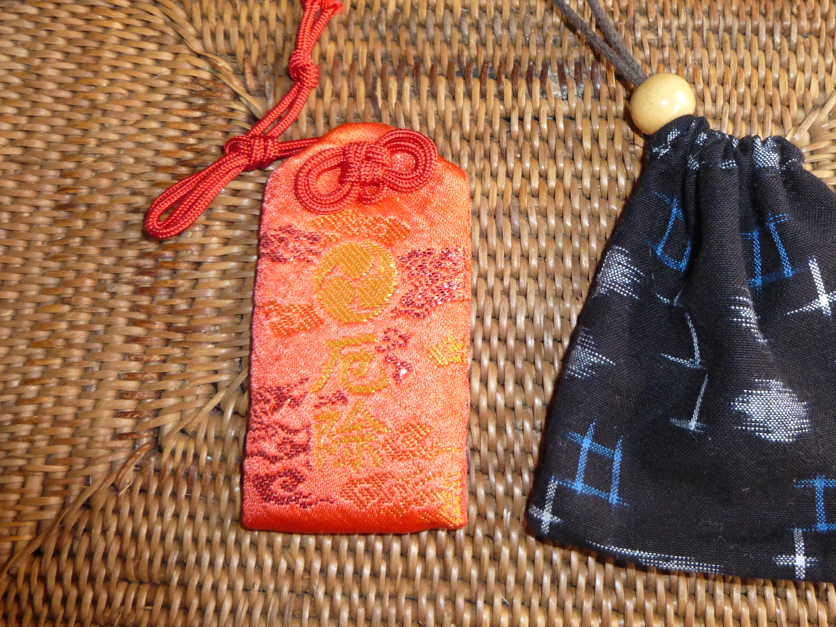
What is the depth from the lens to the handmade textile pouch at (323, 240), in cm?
17.0
